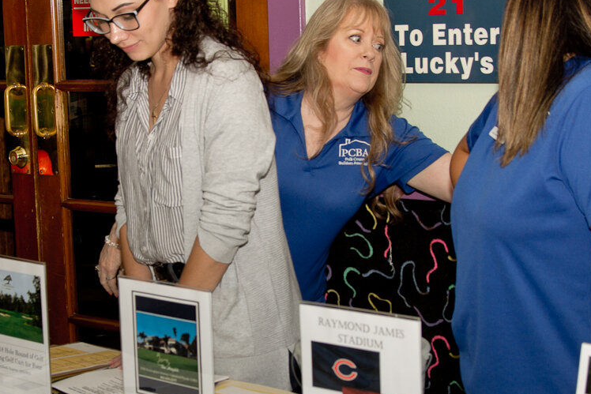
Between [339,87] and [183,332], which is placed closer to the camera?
[183,332]

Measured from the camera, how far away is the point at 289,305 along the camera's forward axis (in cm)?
264

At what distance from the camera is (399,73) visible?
2.98 m

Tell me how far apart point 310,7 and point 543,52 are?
1320mm

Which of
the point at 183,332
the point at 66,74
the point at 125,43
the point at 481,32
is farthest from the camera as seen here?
the point at 66,74

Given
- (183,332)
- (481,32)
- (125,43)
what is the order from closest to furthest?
(183,332) < (125,43) < (481,32)

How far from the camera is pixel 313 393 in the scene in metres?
1.79

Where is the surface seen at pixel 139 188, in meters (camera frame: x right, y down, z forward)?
(-0.37, -0.02, 2.66)

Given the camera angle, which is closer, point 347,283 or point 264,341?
point 264,341

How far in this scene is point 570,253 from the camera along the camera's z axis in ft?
6.73

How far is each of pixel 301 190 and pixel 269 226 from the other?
0.85ft

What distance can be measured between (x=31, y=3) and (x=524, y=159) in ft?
7.98

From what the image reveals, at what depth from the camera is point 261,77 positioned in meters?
2.80

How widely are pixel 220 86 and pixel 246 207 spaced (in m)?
0.28

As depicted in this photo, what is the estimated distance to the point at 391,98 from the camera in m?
2.94

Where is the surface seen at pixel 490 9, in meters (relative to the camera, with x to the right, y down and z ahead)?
(0.50, -0.48, 2.99)

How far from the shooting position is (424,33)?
122 inches

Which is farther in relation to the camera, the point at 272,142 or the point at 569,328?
the point at 272,142

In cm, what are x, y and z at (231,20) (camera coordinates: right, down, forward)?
(-20, -54, 348)

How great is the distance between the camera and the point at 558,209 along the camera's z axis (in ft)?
6.67

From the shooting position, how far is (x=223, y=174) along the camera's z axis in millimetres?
2478

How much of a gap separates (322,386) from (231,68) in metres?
0.99

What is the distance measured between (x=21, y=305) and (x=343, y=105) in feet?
3.42
